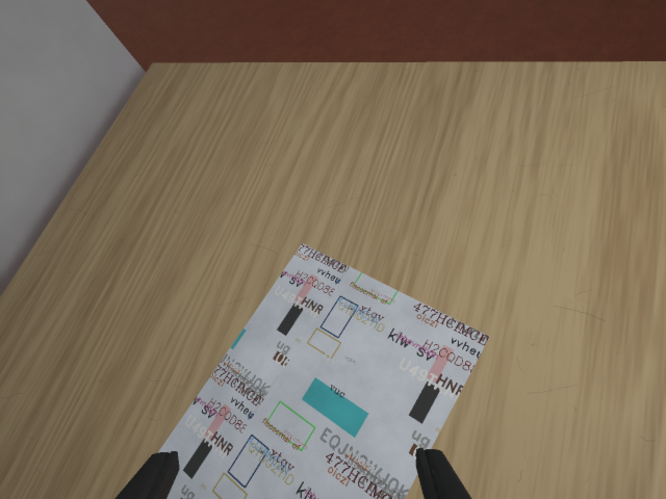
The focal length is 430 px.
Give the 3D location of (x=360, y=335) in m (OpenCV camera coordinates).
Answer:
(0.026, 0.080, 0.400)

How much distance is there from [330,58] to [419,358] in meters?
1.940

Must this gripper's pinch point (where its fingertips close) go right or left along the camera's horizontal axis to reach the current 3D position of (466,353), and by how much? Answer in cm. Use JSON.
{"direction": "right", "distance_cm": 12.4}

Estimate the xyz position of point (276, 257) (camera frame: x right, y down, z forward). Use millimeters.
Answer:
(-62, 8, 468)

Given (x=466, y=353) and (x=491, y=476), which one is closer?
(x=491, y=476)

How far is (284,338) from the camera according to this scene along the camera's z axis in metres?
0.422

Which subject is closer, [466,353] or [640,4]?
[466,353]

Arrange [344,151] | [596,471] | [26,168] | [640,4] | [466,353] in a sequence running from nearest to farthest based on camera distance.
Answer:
[596,471] < [466,353] < [344,151] < [26,168] < [640,4]

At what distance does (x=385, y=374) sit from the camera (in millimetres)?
378

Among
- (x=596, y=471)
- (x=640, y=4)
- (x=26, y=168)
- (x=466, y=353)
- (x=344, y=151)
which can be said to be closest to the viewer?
(x=596, y=471)

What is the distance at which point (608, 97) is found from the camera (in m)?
0.437

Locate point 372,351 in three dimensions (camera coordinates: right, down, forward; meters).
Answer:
(0.035, 0.093, 0.390)

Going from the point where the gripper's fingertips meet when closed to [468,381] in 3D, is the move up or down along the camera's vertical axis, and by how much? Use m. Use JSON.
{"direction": "down", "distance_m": 0.047}

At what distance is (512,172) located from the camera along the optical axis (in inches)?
16.96

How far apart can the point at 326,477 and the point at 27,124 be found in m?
0.616

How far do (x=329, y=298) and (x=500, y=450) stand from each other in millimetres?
194

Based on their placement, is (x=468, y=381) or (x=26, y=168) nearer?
(x=468, y=381)

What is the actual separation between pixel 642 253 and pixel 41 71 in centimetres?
76.4

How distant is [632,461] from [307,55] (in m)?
2.128

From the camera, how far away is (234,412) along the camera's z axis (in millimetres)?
403

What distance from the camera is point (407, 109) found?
508 millimetres

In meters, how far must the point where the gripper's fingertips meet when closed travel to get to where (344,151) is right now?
0.421

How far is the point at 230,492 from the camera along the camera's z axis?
1.218 ft

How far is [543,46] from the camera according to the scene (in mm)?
1696

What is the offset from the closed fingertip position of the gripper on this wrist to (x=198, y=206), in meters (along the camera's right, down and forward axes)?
(-0.157, -0.115, 0.411)

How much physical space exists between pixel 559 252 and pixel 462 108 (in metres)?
0.199

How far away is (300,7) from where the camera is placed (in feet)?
7.536
